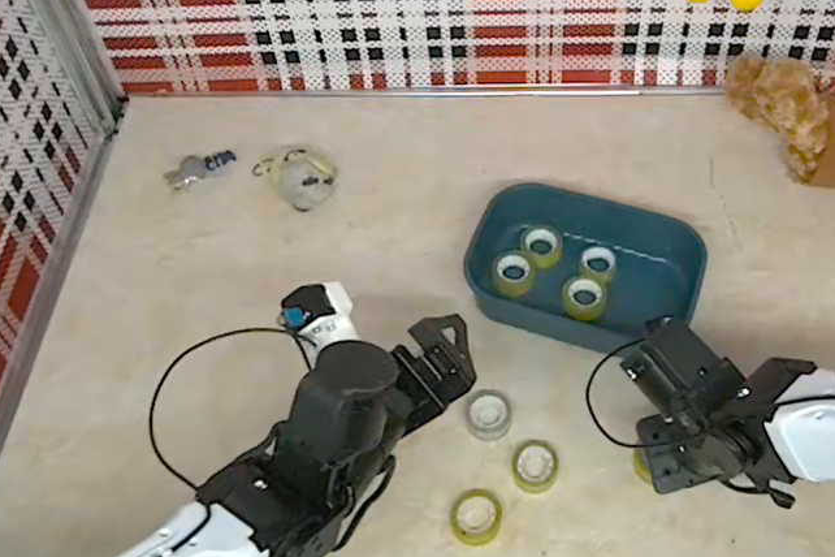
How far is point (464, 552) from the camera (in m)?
0.887
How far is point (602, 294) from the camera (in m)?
1.032
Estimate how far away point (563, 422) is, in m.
0.958
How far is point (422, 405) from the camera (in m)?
0.755
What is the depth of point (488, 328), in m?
1.027
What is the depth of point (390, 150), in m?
1.192
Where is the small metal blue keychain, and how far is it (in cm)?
(193, 171), 113.2 cm
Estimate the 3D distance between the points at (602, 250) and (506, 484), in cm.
28.6
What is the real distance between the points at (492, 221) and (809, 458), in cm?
49.9
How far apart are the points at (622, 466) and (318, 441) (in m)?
0.386
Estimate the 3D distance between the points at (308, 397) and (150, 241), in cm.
55.8
